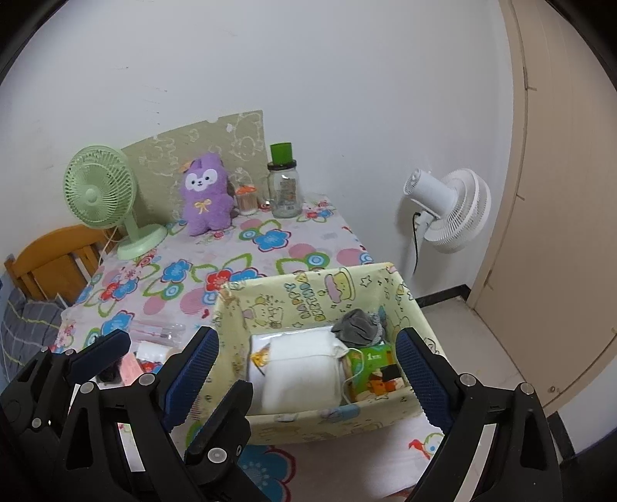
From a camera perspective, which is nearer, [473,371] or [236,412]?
[236,412]

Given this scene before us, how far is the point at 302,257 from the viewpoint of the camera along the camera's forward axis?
452 millimetres

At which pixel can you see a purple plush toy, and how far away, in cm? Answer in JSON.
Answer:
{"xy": [206, 195], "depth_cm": 53.8}

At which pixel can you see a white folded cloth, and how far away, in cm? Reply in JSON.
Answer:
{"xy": [301, 371], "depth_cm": 20.2}

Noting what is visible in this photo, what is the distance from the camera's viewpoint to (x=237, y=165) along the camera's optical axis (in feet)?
2.039

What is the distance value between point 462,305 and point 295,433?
1415mm

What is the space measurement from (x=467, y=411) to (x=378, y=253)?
2.914ft

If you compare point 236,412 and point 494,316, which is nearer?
point 236,412

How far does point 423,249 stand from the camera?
954mm

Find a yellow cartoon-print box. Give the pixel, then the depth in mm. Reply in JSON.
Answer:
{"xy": [320, 294], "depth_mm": 265}

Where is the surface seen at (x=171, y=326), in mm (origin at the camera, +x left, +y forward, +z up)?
(216, 326, -98)

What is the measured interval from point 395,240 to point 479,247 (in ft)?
1.873

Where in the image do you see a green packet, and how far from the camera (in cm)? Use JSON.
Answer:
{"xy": [380, 373], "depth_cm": 21.6}

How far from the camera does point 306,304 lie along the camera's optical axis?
0.885 feet

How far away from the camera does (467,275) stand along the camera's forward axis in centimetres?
114.2

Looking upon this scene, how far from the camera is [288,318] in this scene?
0.912 feet

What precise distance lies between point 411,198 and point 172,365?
706mm

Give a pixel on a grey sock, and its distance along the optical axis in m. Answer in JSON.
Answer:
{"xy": [357, 328], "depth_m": 0.242}

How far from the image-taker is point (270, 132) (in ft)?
1.928

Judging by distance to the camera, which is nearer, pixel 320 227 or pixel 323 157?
pixel 320 227

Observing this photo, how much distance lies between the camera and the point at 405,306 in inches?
8.50

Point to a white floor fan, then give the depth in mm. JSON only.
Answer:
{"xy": [447, 211], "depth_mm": 608}

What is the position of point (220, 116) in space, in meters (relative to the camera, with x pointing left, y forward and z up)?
(0.235, 0.529, 0.406)
